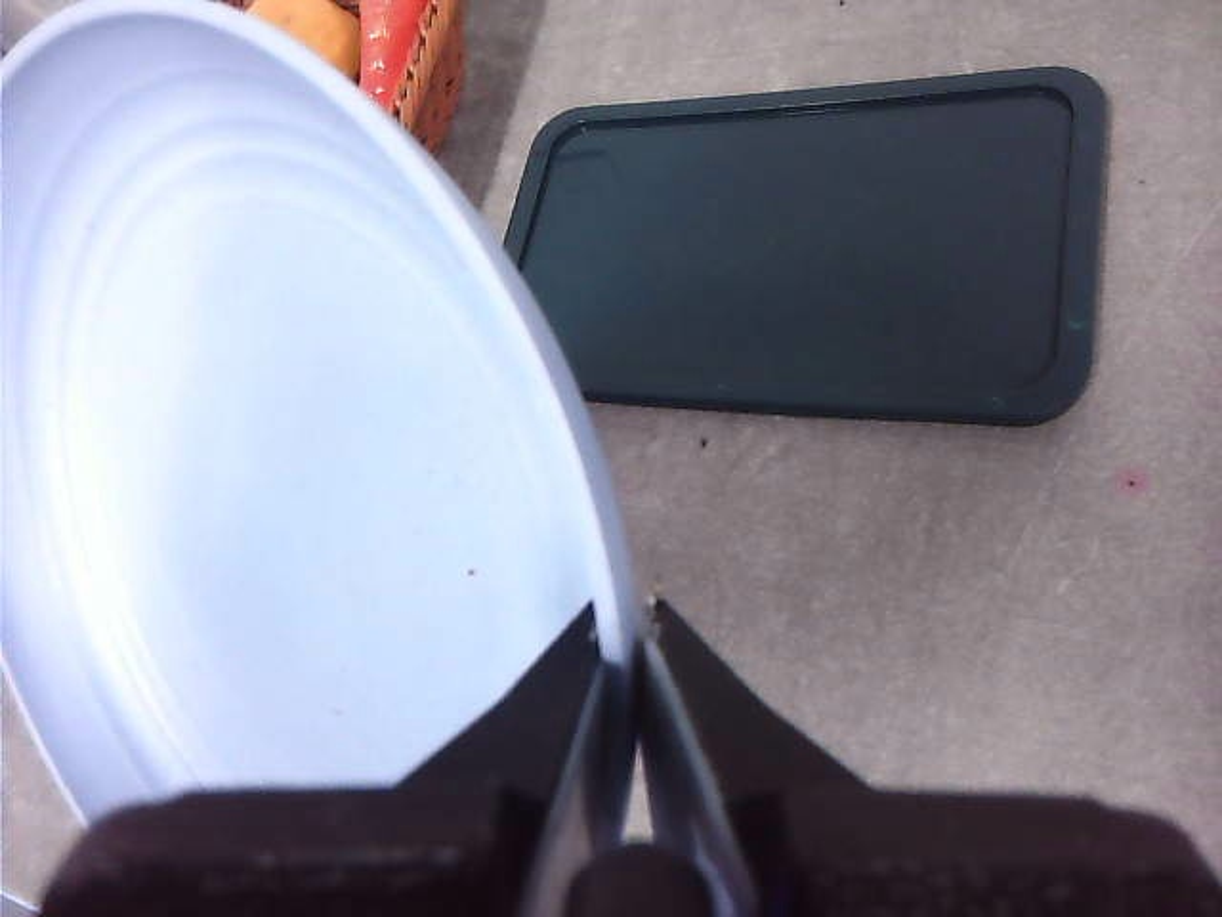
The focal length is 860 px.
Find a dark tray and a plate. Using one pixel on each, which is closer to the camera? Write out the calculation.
Dark tray: pixel (875, 249), depth ≈ 37.4 cm
Plate: pixel (312, 505), depth ≈ 18.2 cm
Compare the depths: 18.2 < 37.4
Answer: plate
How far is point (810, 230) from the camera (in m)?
0.389
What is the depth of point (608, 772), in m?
0.115
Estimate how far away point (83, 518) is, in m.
0.217
